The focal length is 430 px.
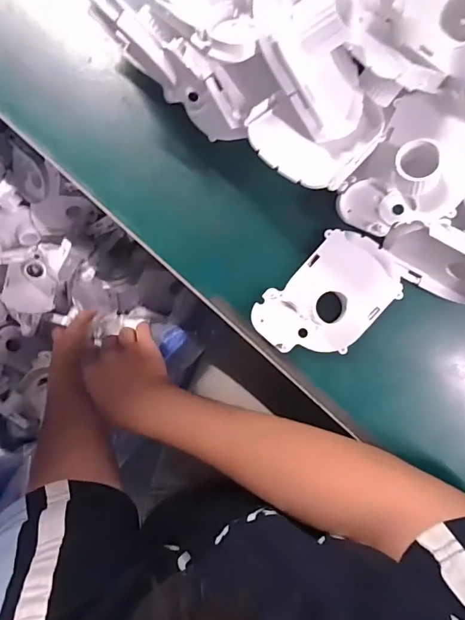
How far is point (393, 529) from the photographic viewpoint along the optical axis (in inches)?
10.41

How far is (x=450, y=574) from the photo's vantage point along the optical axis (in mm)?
221

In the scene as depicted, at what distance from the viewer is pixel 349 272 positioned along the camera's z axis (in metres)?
0.316

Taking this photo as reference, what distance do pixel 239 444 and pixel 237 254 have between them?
0.480ft

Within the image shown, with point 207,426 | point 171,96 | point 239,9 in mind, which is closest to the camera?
point 239,9

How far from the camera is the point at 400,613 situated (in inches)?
8.19

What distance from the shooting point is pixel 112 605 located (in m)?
0.254

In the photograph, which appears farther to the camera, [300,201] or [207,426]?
[207,426]

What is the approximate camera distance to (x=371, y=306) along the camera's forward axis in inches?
12.43

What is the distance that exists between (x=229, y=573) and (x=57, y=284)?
498mm

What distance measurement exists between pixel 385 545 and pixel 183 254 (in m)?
0.237

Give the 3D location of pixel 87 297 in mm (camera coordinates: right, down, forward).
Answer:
(-215, -18, 644)

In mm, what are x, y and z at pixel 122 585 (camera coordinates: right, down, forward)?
(-70, 174, 274)

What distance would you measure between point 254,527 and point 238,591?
63 mm

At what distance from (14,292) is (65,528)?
39.4cm

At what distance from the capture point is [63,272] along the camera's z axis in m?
0.619

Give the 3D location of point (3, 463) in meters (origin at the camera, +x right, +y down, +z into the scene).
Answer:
(-0.285, 0.191, 0.539)

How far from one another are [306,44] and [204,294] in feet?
0.578

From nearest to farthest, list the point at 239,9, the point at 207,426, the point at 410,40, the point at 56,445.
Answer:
1. the point at 239,9
2. the point at 410,40
3. the point at 207,426
4. the point at 56,445

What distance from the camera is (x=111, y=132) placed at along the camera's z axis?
12.75 inches

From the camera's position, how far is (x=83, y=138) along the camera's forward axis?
1.060ft

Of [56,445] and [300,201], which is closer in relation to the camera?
[300,201]
